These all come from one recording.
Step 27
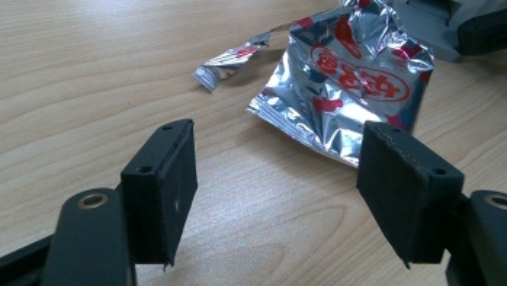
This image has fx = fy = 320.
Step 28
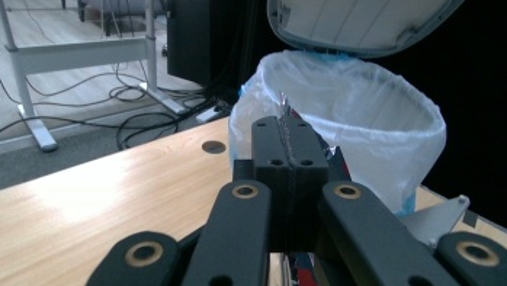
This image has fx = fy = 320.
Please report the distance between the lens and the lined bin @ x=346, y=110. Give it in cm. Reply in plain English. The lined bin @ x=346, y=110 sits 42.3 centimeters from the camera.
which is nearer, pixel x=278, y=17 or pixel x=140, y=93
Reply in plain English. Measured from the camera, the closer of pixel x=278, y=17 and pixel x=140, y=93 is pixel x=278, y=17.
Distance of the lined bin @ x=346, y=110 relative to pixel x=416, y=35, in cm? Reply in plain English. In the real scene, pixel x=416, y=35 and the lined bin @ x=346, y=110 are separated by 12.0 centimeters, point to point.
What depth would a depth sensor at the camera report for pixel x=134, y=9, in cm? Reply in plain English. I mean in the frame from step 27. The camera depth at pixel x=134, y=9 is 21.5 centimeters.
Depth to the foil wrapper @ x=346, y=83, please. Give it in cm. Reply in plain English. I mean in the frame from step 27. Seen from the camera, the foil wrapper @ x=346, y=83 lies at a depth of 19.1 centimeters.
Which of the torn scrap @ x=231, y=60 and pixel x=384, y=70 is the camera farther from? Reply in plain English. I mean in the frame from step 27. Depth comparison of the torn scrap @ x=231, y=60 and pixel x=384, y=70: the farther is pixel x=384, y=70.
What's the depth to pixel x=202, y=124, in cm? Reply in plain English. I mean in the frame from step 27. Pixel x=202, y=124 appears at a camera distance of 17.0 centimeters.
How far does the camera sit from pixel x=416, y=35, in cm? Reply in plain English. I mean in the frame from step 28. The camera is separated from pixel x=416, y=35 by 37.2 centimeters.
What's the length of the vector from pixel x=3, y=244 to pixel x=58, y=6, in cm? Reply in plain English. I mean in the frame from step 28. The straight-line distance between pixel x=3, y=244 and pixel x=58, y=6 is 404.9 centimeters.
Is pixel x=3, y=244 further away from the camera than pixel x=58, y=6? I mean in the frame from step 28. No.
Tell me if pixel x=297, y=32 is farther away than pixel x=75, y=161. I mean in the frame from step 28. No.
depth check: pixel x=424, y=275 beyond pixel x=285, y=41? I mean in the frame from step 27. No.
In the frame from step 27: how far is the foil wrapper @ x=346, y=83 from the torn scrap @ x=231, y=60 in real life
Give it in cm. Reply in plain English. The foil wrapper @ x=346, y=83 lies at a distance from the torn scrap @ x=231, y=60 of about 7.0 centimeters.
